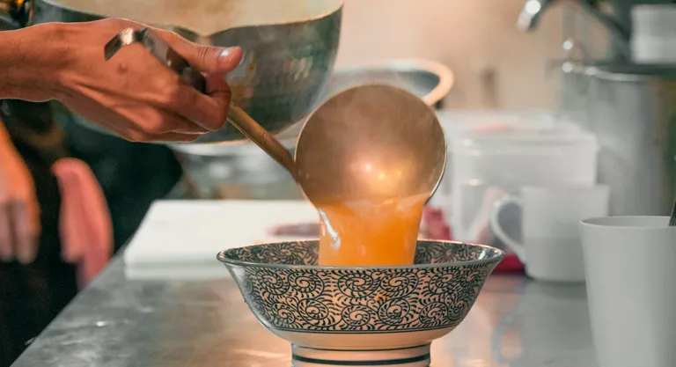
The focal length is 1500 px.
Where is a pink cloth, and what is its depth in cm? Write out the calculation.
Location: (83, 219)
Edge pixels: (72, 158), (91, 281)
Size in pixels = √((91 − 72)² + (281 − 158)²) = 124 px
True size ≈ 17.8 cm
Distance from the camera = focal length × true size ÷ size in pixels = 1500 × 17.8 ÷ 124 = 215.3 cm
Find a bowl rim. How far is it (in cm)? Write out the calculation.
Location: (363, 268)
Edge pixels: (218, 260), (503, 258)
Size in pixels = √((503 − 218)² + (260 − 258)²) = 285 px
True size ≈ 19.4 cm
Distance from the camera = focal length × true size ÷ size in pixels = 1500 × 19.4 ÷ 285 = 102.1 cm
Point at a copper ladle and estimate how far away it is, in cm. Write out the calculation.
Location: (340, 136)
Edge pixels: (105, 52), (443, 173)
Size in pixels = √((443 − 105)² + (173 − 52)²) = 359 px
True size ≈ 26.9 cm
Distance from the camera = focal length × true size ÷ size in pixels = 1500 × 26.9 ÷ 359 = 112.4 cm
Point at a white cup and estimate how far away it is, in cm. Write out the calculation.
Location: (552, 228)
Edge pixels: (523, 262), (587, 186)
Size in pixels = √((587 − 523)² + (262 − 186)²) = 99 px
True size ≈ 9.0 cm
Distance from the camera = focal length × true size ÷ size in pixels = 1500 × 9.0 ÷ 99 = 136.4 cm
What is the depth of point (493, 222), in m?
1.401
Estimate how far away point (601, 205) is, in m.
1.349
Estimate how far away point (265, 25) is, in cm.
110.6
